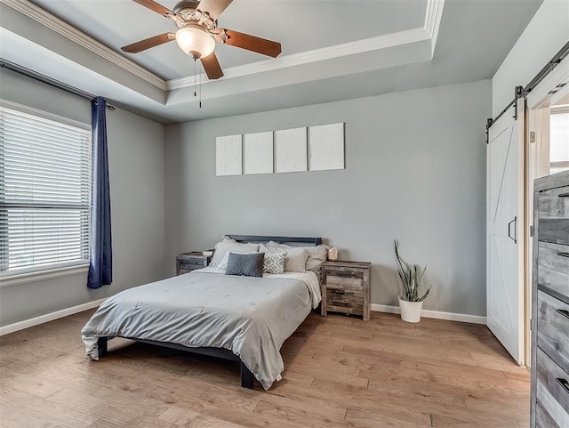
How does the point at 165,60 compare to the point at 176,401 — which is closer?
the point at 176,401

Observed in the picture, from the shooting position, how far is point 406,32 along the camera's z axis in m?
2.93

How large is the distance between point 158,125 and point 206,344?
4.14 meters

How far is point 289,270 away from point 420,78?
2.78 meters

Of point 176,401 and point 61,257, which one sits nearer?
point 176,401

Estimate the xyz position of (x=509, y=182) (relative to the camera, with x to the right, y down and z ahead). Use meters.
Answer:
(2.02, -0.28, 2.54)

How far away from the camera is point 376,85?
11.5 ft

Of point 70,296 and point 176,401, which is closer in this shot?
point 176,401

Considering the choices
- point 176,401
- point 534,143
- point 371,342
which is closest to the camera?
point 176,401

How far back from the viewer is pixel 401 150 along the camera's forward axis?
12.2ft

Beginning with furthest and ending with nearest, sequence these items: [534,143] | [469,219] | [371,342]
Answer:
[469,219], [371,342], [534,143]

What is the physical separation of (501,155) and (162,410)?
3.54 metres

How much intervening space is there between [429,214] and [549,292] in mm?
2492

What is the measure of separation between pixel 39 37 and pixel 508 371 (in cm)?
510

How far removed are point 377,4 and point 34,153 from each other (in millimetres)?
4048

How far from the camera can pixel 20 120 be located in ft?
10.5

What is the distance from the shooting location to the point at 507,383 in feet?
7.04

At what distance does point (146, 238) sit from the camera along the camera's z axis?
4.73 m

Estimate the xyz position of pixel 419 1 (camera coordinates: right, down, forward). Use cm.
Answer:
(120, -189, 251)

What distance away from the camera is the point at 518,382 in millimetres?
2158

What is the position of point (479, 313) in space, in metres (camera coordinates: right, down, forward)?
(2.33, 1.19, 3.38)

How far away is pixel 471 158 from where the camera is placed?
3420mm

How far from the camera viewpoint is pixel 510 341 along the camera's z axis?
253 centimetres
